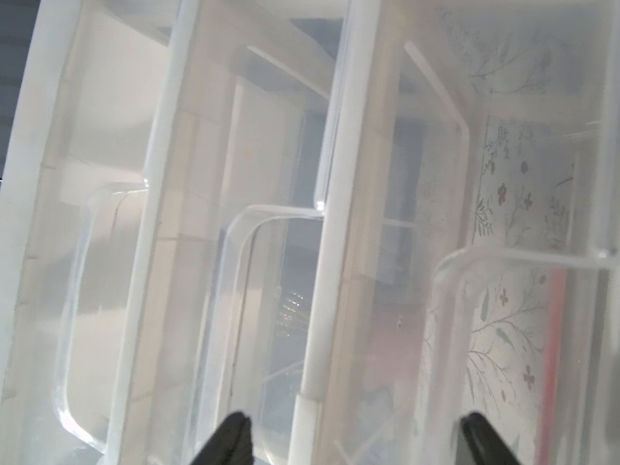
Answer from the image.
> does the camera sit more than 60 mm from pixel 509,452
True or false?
true
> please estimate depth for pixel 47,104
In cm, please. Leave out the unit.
16.3
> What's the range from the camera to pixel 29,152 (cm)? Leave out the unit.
16.4
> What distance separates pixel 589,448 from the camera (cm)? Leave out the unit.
8.6
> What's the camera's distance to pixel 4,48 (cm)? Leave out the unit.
64.5
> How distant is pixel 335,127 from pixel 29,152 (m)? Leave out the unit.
0.120
